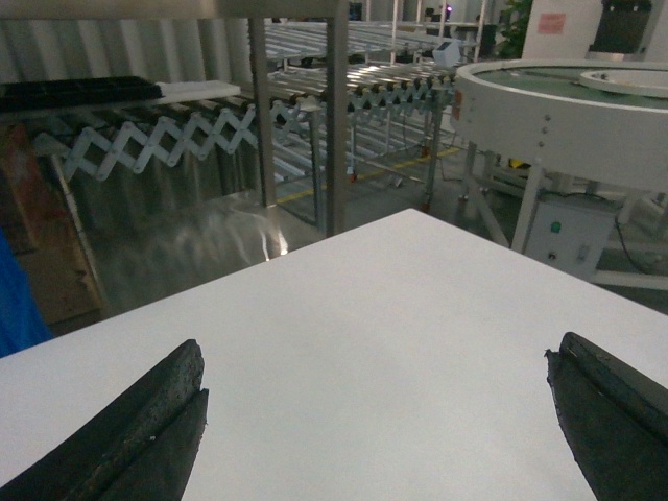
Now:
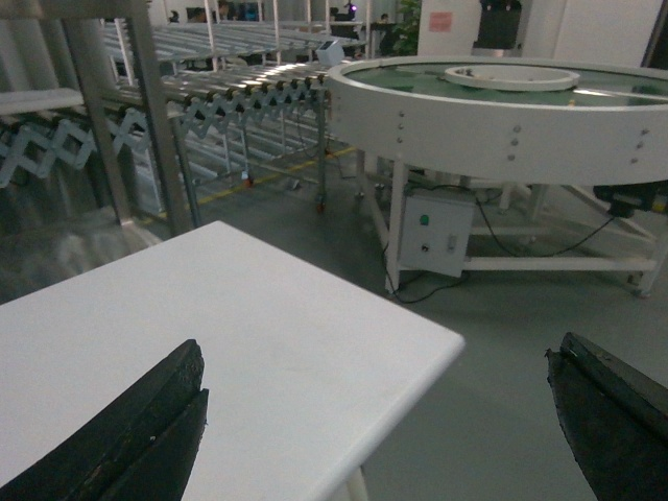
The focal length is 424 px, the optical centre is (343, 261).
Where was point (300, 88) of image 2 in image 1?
[422, 88]
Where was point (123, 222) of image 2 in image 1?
[269, 205]
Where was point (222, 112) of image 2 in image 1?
[352, 107]
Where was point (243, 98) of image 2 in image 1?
[371, 95]
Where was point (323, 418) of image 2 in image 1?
hidden
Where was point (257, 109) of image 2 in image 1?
[382, 106]
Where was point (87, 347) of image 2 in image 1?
[345, 311]
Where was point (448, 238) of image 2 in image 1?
[579, 248]
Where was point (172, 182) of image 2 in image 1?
[338, 170]
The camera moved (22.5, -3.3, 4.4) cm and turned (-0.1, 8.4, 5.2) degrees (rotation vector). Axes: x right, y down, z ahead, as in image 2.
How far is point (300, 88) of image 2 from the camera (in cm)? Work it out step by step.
In image 1: (422, 88)
Lens distortion: small
With the camera's turn undone = (422, 88) rotated by (0.1, -8.4, -5.2) degrees = (343, 86)
Shift in x = 343 - 300 = 43 px
Pixels from centre = 343 - 343 = 0 px
Depth = (focal length × move right - pixels from centre × move ahead) / shift = (424 × 22.5 - 0 × 4.4) / 43 = (9540 - 0) / 43 = 9540 / 43 = 221.9 cm
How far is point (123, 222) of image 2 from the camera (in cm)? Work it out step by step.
In image 1: (269, 205)
Lens distortion: small
With the camera's turn undone = (269, 205) rotated by (0.1, -8.4, -5.2) degrees = (198, 212)
Shift in x = 198 - 123 = 75 px
Pixels from centre = 198 - 343 = -145 px
Depth = (focal length × move right - pixels from centre × move ahead) / shift = (424 × 22.5 - (-145) × 4.4) / 75 = (9540 - (-638)) / 75 = 10178 / 75 = 135.7 cm
